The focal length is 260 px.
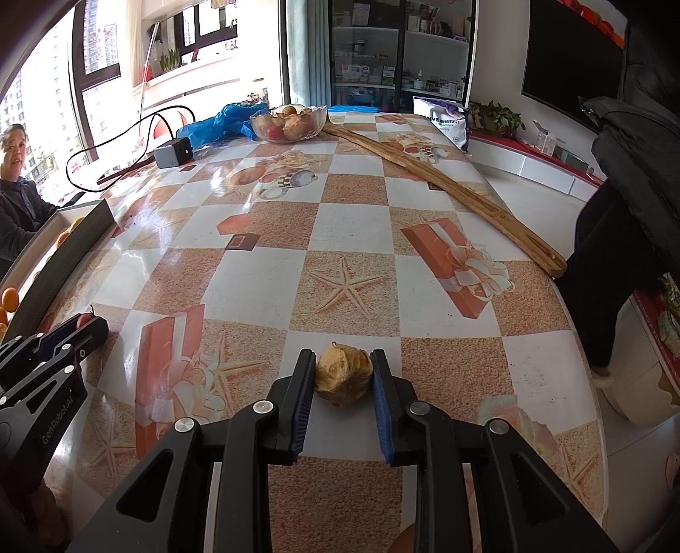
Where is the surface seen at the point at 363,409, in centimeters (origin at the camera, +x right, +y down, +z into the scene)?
(0.9, 5.4, 11.1)

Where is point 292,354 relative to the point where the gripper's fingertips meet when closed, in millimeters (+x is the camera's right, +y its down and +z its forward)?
(-27, -4, 0)

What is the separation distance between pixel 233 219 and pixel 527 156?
2034 millimetres

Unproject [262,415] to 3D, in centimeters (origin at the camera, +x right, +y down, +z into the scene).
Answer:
(-2.4, 3.7, 6.9)

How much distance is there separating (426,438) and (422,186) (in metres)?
0.246

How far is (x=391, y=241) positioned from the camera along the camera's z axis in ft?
0.615

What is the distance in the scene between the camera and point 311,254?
0.179 metres

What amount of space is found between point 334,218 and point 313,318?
97 millimetres

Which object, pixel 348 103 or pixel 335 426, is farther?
pixel 348 103

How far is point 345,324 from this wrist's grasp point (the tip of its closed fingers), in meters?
0.022

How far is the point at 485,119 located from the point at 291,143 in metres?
1.868

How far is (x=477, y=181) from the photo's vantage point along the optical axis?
261mm

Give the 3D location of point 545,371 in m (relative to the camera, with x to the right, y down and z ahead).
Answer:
(0.118, 0.047, 0.114)

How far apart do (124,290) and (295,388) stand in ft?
0.581

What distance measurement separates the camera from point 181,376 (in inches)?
4.60

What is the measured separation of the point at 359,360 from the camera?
103mm

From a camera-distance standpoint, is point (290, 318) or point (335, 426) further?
point (290, 318)

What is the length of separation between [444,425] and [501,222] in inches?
7.52

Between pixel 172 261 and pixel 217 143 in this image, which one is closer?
pixel 172 261

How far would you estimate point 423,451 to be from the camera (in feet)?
0.200

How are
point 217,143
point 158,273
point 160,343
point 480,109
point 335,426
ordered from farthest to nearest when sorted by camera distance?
point 480,109 > point 217,143 > point 158,273 > point 160,343 > point 335,426

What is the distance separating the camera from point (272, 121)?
0.315 metres

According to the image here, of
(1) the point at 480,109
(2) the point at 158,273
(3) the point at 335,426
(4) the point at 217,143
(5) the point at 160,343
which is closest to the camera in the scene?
(3) the point at 335,426

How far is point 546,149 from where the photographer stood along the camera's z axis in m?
1.370

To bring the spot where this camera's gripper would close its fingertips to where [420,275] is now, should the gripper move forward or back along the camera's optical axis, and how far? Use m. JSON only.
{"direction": "forward", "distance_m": 0.037}

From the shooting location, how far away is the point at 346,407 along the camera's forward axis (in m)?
0.111

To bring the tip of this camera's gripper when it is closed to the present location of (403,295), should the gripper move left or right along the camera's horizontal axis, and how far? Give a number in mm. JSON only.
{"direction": "right", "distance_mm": 35}
